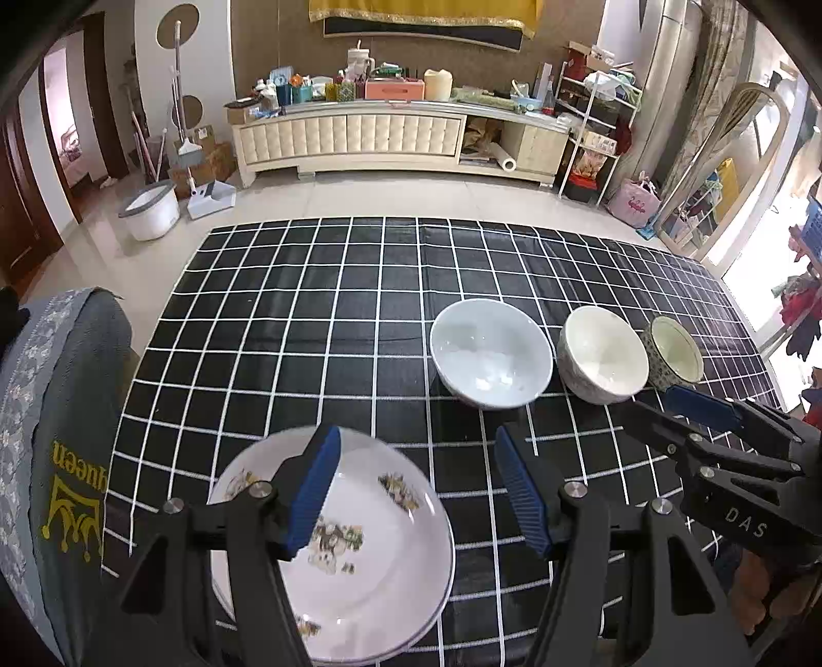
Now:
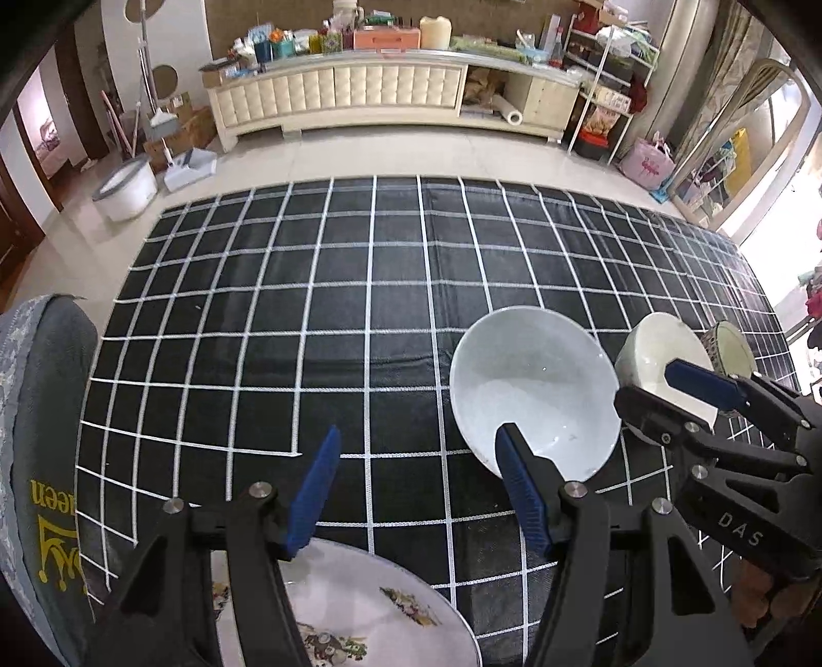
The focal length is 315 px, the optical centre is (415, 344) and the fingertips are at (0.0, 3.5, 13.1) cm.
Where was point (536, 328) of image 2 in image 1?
[492, 317]
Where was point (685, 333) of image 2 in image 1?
[621, 324]
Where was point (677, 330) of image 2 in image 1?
[614, 322]
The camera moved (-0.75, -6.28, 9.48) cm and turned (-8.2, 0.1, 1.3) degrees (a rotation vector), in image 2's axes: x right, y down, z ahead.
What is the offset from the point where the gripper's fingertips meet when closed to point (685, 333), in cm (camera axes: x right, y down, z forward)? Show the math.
Match in image 1: (621, 324)
Lens distortion: too large to triangulate
Depth by eye: about 19.9 cm
Right of the camera: about 23.5 cm
Down from the camera: about -1.0 cm
From the fingertips = (right, down, depth) - fingertips = (23.5, -1.0, 19.9) - (0.0, 3.5, 13.1) = (23.5, -4.5, 6.8) cm
Would the fingertips close on that exact spot? no
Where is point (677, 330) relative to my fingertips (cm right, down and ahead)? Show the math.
Match in image 1: (614, 322)
Lens distortion: too large to triangulate
Depth by eye: about 20.1 cm
Right of the camera: about 22.6 cm
Down from the camera: about -1.2 cm
From the fingertips = (right, down, depth) - fingertips = (22.6, -1.2, 20.1) - (0.0, 3.5, 13.1) = (22.6, -4.7, 7.0) cm
Would the fingertips close on that exact spot? no
